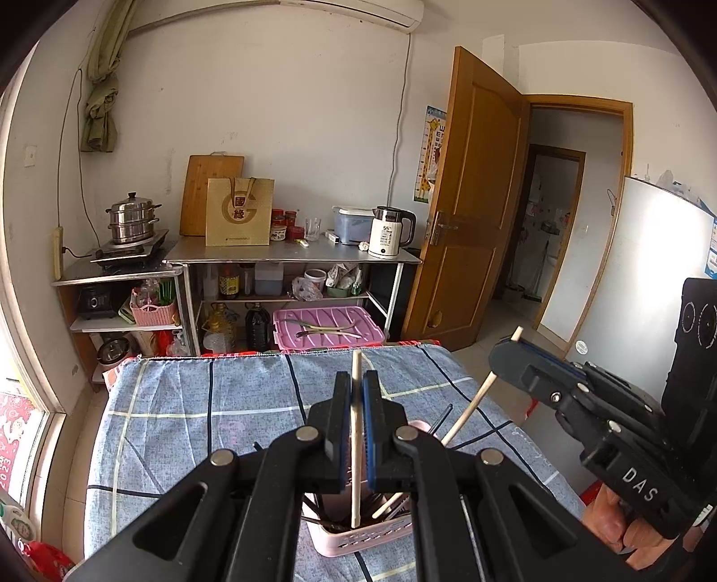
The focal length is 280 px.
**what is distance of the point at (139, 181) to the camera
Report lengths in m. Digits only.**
1.02

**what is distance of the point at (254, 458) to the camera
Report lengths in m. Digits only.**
0.07

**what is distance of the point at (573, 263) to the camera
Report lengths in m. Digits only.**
2.07

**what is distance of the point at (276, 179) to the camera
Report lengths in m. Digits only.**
1.33

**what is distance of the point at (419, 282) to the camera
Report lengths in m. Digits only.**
1.44

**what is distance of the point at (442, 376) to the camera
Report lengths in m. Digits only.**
0.58

